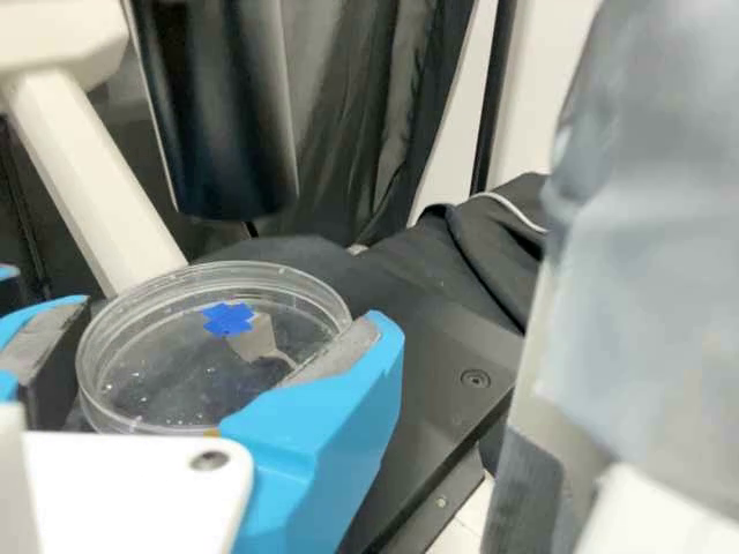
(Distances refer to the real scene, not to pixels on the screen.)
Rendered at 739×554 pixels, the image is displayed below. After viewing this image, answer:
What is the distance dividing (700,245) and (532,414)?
2.43 inches

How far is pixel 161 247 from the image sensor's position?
0.996 feet

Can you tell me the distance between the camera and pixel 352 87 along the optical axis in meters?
1.114

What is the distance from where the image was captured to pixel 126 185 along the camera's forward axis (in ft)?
1.008

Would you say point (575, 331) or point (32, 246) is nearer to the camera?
point (575, 331)

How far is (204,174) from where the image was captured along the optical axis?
172 mm

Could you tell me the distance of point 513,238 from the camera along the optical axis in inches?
30.82

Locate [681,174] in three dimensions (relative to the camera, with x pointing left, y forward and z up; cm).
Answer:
(-3.1, 5.2, 1.0)

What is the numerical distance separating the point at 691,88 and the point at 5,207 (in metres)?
0.860

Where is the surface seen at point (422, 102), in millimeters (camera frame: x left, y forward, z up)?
(-117, 1243, 430)

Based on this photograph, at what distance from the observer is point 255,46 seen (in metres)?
0.157

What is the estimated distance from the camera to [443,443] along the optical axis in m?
0.193

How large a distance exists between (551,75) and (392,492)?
985 millimetres

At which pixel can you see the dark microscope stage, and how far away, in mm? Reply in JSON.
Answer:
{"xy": [452, 336], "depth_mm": 245}

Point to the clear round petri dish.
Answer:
(172, 278)

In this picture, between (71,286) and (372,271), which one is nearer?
(372,271)

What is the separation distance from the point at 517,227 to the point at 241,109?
2.266 feet

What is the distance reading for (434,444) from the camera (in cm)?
19.2

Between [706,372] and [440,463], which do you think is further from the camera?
[440,463]
